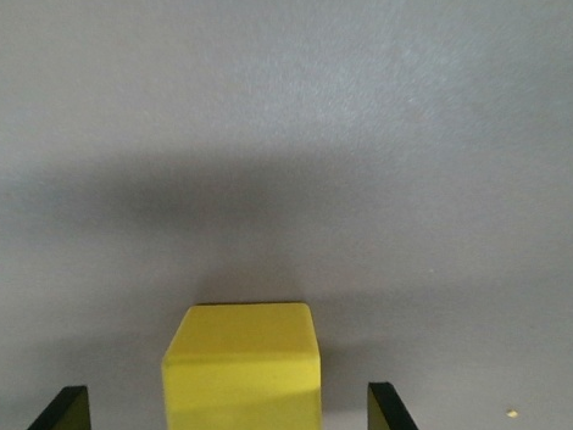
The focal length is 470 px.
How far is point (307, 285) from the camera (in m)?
0.186
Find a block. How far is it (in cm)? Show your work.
Pixel: (242, 362)
Edge pixels: (164, 402), (319, 398)
Apparent size = sqrt((319 - 164)^2 + (402 - 398)^2) = 155 px
Real size: about 4.9 cm
Depth = focal length * real size / apparent size = 470 * 4.9 / 155 = 14.9 cm
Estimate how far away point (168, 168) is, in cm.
18.0
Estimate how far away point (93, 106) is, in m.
0.176
